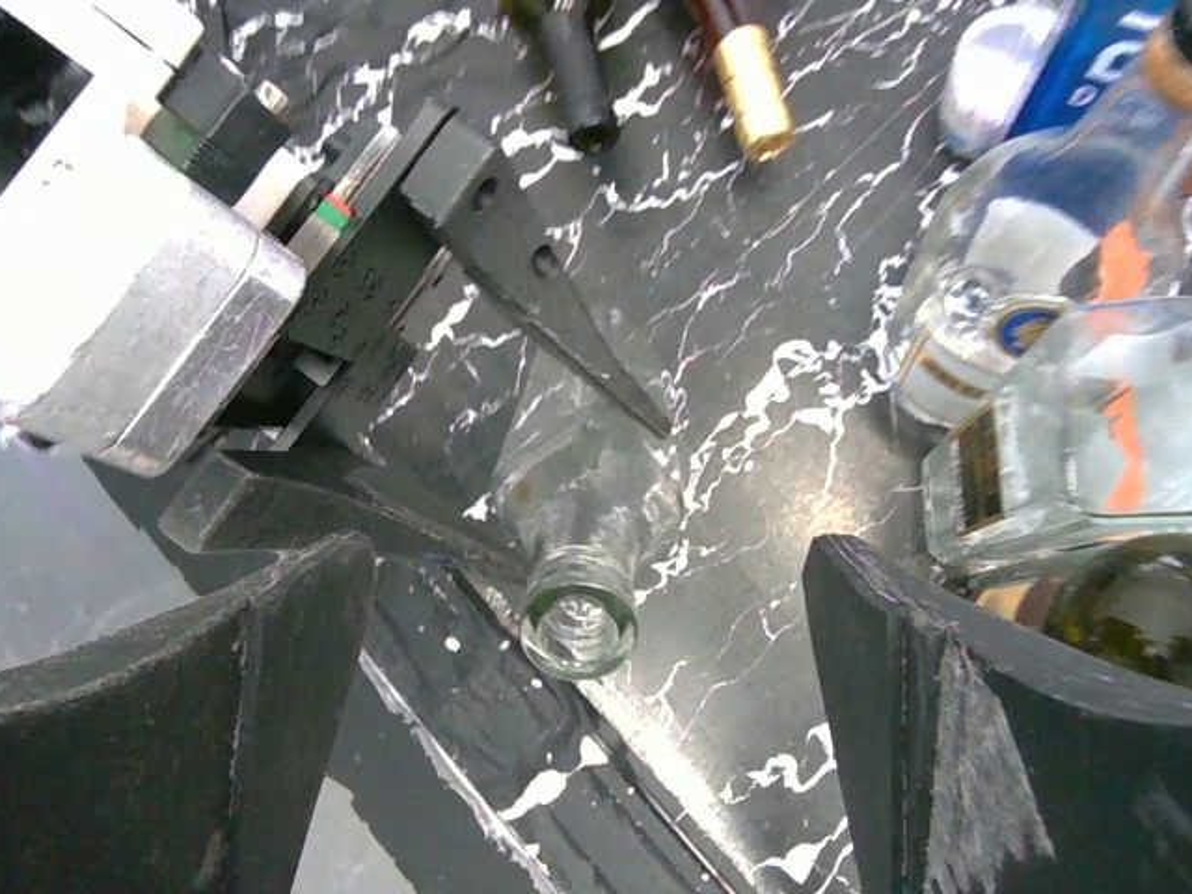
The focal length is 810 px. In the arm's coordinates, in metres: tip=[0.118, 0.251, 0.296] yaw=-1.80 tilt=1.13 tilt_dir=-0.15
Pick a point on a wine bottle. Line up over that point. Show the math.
Wine bottle: pixel (574, 45)
Going straight down, the gripper lands at: (639, 582)
Error right in the picture ≈ -0.052 m
Error up in the picture ≈ 0.299 m
Picture right, in the arm's axes = (cos(yaw), sin(yaw)) = (cos(-1.80), sin(-1.80)) = (-0.227, -0.974)
Picture up, in the arm's axes = (-sin(yaw), cos(yaw)) = (0.974, -0.227)
Move = error right × picture right + error up × picture up = -0.052 × (-0.227, -0.974) + 0.299 × (0.974, -0.227) = (0.303, -0.017) m
Goal = tip + move = (0.118, 0.251) + (0.303, -0.017) = (0.421, 0.234) m
Length of the move = √(0.303² + (-0.017)²) = 0.303 m
Already lined up (within 0.02 m)? 0.303 ≥ 0.02, so no
